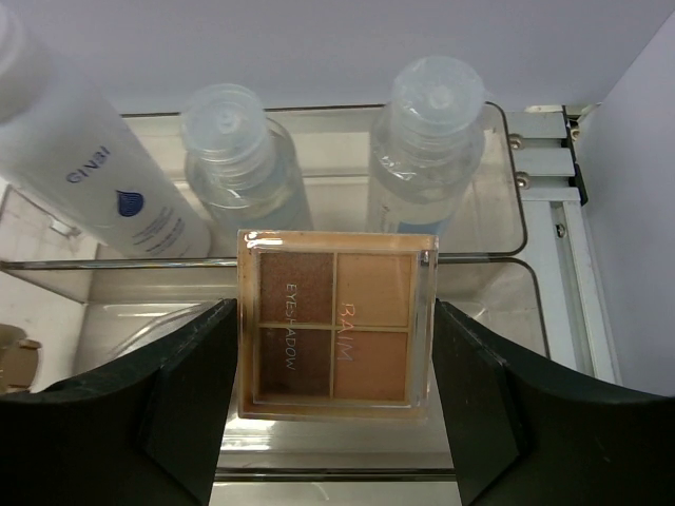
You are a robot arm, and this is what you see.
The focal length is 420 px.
**Question:** Would the brown eyeshadow palette go between two walls 3 cm apart?
**Answer:** no

**Question:** what depth is the white-capped bottle located at (71, 153) at
**Answer:** about 13.0 cm

